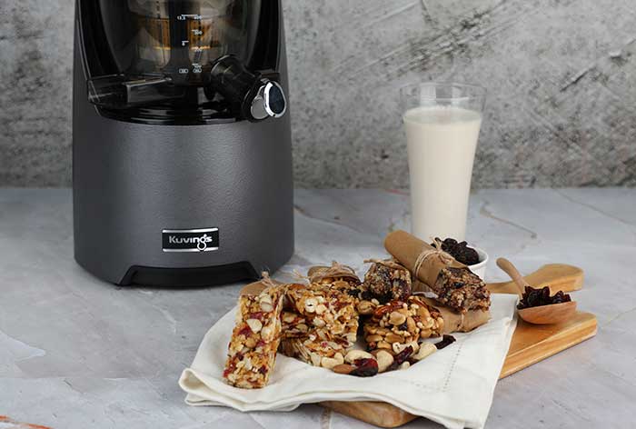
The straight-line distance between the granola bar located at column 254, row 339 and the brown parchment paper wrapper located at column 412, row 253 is 0.2 m.
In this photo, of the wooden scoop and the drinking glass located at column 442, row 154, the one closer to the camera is the wooden scoop.
